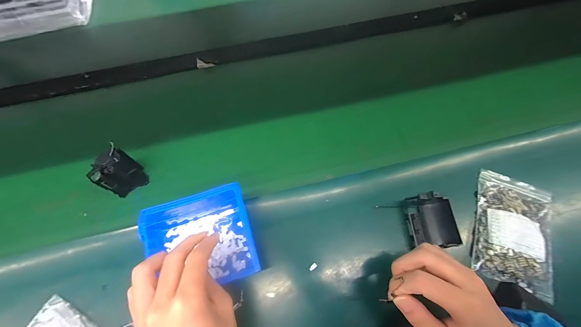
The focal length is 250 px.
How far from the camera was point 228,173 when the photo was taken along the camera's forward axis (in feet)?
1.535

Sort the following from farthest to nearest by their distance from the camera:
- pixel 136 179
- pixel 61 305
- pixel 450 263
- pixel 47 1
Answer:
pixel 47 1 → pixel 136 179 → pixel 61 305 → pixel 450 263

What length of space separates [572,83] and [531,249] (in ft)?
1.864

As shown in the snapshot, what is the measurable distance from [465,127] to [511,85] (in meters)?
0.328

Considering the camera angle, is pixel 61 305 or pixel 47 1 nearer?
pixel 61 305

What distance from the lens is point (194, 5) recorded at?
0.852 meters

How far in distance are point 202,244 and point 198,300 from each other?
56mm

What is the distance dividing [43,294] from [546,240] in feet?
2.179

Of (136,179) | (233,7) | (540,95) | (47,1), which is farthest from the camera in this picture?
(233,7)

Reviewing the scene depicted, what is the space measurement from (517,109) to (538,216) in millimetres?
699

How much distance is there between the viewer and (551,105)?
72.4 centimetres

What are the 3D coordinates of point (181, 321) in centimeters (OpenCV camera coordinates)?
(-8.5, 12.3, 19.4)

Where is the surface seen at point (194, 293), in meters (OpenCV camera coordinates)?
(-0.078, 0.106, 0.203)

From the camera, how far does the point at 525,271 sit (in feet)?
1.048

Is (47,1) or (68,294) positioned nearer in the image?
(68,294)

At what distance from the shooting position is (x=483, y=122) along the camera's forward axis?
100.4 cm

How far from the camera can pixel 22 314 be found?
31.1 cm

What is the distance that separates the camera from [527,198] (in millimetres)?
363

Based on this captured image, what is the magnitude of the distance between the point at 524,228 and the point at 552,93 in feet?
1.961

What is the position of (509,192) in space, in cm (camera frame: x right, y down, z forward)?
(32.3, 4.3, 36.7)

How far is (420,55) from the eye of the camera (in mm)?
717

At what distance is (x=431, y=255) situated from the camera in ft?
0.812

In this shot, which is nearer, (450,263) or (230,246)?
(450,263)
